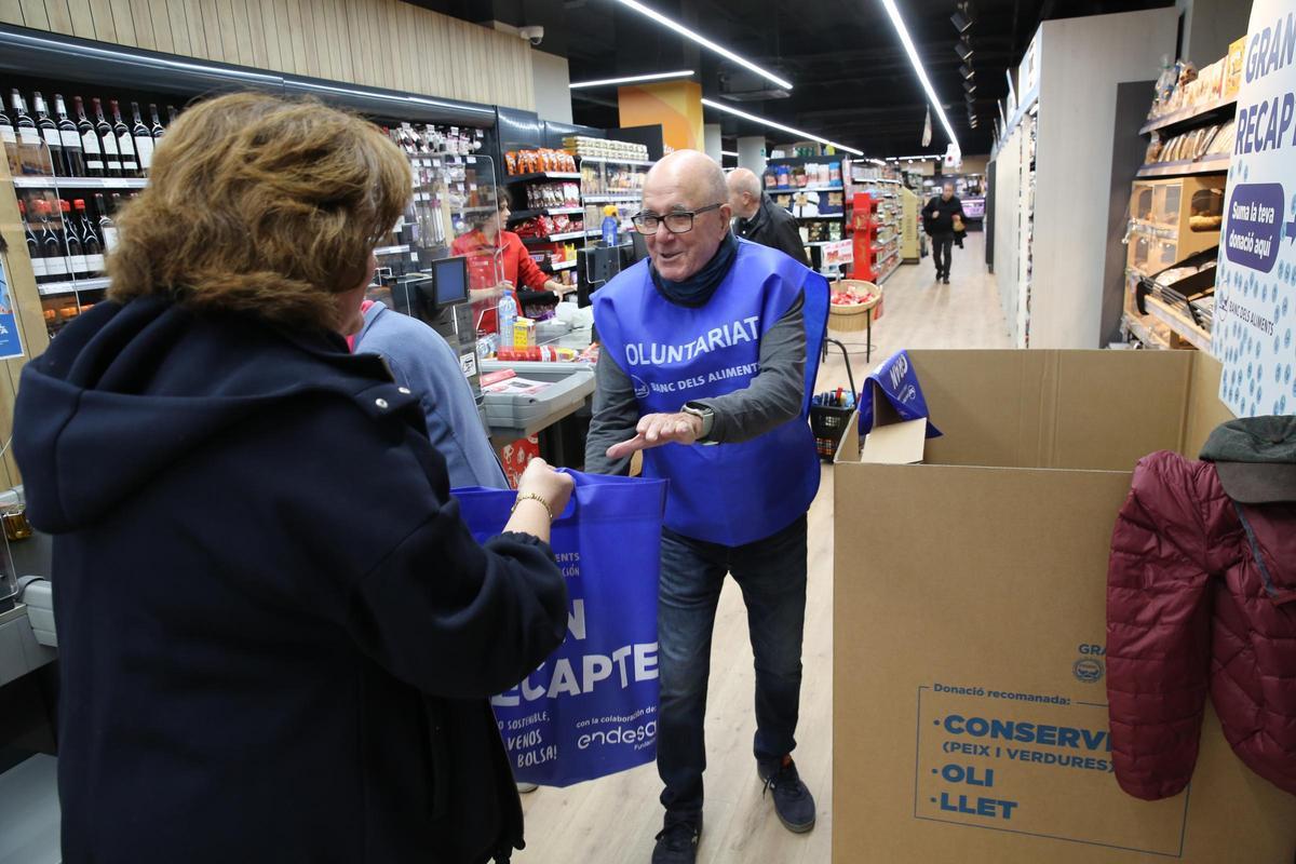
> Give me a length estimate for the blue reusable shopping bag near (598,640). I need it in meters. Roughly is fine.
0.4
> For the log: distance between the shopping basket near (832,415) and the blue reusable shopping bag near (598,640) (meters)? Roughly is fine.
2.4
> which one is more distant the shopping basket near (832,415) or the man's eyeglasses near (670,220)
shopping basket
